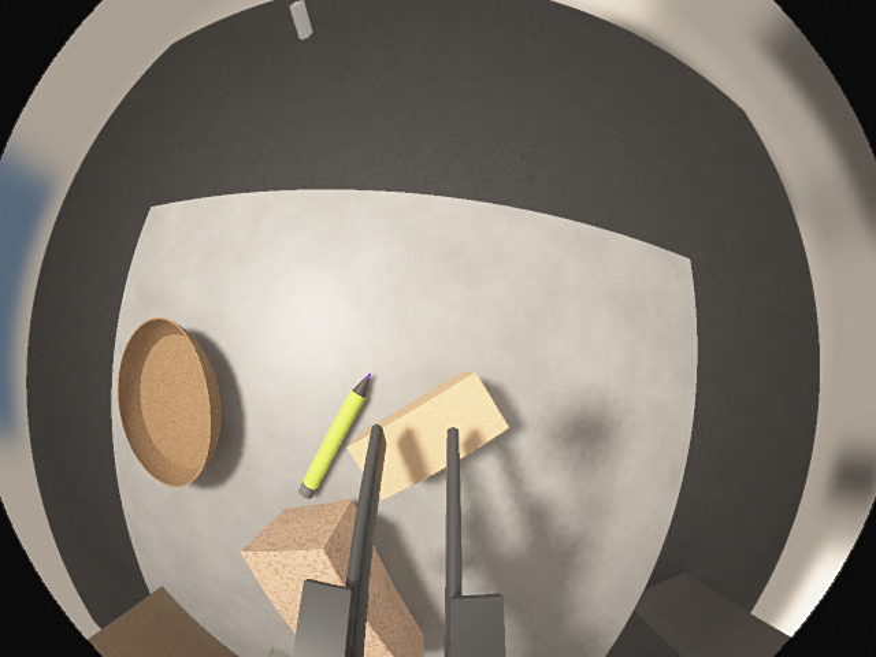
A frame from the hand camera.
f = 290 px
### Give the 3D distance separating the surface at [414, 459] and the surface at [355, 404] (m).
0.06

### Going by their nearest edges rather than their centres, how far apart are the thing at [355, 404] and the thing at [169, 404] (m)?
0.07

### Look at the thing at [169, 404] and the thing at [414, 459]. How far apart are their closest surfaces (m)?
0.11

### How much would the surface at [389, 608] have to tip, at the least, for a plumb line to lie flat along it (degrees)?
0

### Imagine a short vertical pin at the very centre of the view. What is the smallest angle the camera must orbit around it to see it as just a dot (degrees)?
9

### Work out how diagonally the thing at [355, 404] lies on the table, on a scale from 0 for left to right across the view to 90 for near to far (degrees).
61

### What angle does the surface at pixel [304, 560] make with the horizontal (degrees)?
0

